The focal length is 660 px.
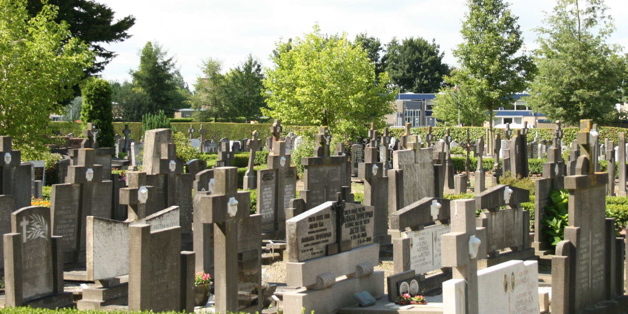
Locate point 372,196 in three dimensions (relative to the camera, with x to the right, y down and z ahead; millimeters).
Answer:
(1230, 839, 13989)

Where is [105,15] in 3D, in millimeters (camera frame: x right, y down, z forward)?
(-12797, -8753, 41473)

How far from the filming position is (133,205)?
34.6 feet

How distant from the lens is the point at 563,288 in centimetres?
771

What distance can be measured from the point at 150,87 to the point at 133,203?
57.9m

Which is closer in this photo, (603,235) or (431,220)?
(603,235)

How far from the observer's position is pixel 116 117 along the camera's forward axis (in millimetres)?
70870

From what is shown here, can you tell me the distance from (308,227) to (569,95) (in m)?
36.1

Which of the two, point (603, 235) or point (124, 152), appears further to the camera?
point (124, 152)

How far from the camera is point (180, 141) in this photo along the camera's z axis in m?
25.9

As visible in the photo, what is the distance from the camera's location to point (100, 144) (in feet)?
108

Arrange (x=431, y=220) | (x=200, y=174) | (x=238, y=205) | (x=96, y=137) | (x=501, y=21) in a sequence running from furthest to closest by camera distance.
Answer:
(x=501, y=21), (x=96, y=137), (x=200, y=174), (x=431, y=220), (x=238, y=205)

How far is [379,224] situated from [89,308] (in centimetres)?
666

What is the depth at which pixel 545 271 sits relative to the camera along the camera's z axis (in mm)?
11978

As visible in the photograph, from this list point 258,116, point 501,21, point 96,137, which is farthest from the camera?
point 258,116

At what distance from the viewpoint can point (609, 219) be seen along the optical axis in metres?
8.87

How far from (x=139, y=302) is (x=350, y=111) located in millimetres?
31354

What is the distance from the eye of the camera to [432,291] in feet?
32.5

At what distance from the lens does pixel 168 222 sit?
10241 mm

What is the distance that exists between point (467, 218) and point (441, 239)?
16.5 inches

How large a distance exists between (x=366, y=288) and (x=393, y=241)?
2.71 feet

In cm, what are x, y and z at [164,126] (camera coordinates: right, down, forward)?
(-835, -170, 3764)

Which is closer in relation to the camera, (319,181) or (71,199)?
(71,199)
